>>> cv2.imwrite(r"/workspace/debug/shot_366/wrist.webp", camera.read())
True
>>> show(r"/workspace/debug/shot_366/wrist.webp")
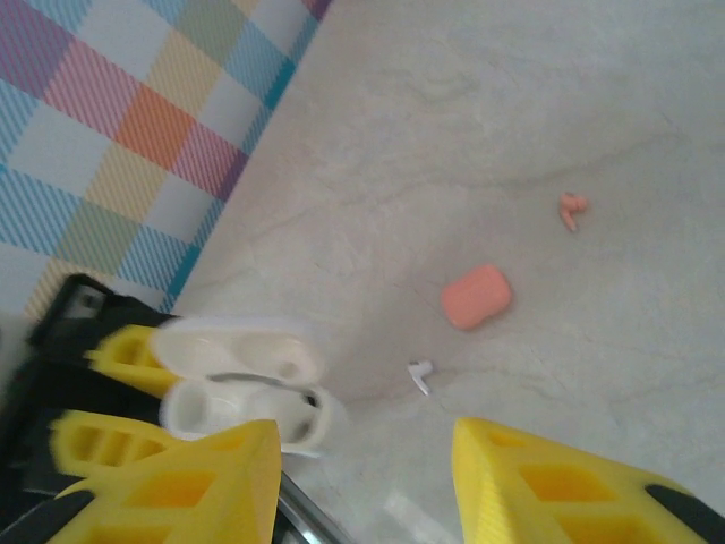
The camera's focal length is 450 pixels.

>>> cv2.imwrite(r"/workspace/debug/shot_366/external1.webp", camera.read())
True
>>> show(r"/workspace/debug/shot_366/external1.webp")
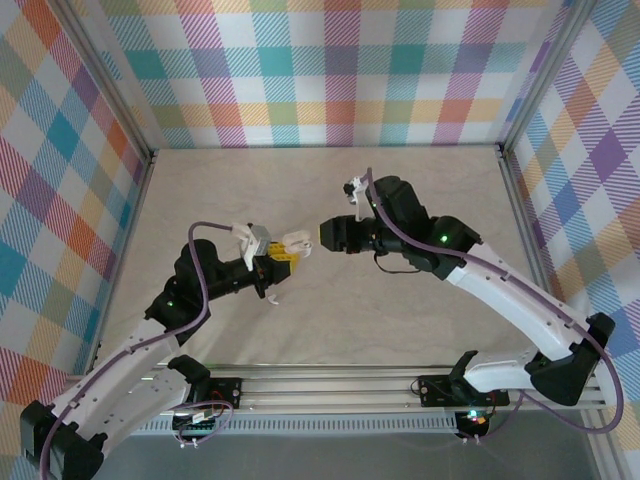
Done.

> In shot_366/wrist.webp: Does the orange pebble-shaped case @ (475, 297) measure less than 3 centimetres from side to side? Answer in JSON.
{"value": false}
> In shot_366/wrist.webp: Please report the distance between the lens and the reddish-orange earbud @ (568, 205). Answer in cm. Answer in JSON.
{"value_cm": 37.7}
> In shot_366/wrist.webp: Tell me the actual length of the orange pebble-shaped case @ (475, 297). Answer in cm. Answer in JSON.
{"value_cm": 6.2}
